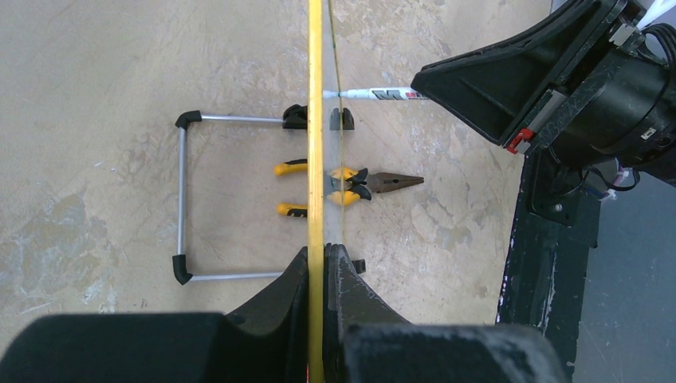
Can you measure the spot at pixel 516,173 to the spot at pixel 400,207, in inches? -> Looks like 6.6 inches.
depth from camera for the spot at pixel 607,61
(Unit: inches) -> Around 7.2 inches.
The spot at pixel 516,173 is how far from the camera, in inches? -> About 16.8 inches.
